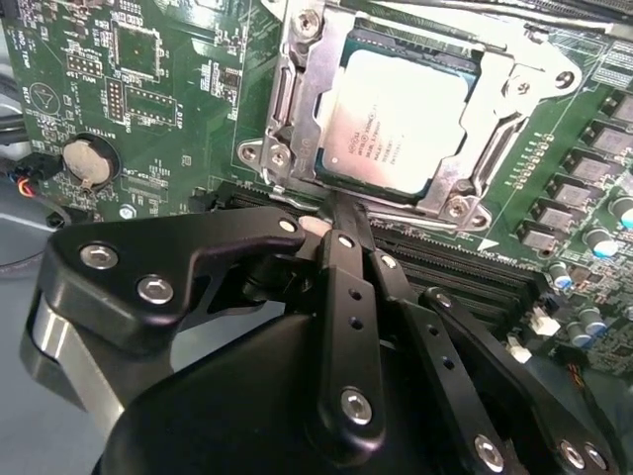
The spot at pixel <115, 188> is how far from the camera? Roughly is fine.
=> Roughly 18 cm from the viewpoint.
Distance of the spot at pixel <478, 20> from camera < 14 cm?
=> yes
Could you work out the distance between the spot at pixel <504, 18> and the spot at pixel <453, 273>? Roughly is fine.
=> approx 10 cm
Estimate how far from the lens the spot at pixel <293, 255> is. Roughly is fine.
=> 11 cm or so.
